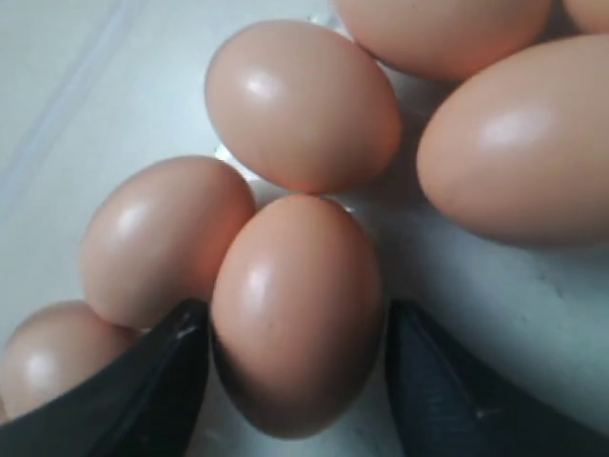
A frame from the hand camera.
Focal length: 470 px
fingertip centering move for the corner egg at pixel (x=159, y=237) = left 0.04 m, up 0.02 m
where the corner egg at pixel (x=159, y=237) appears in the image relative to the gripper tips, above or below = above
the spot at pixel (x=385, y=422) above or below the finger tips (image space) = below
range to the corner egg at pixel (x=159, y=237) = 0.12 m
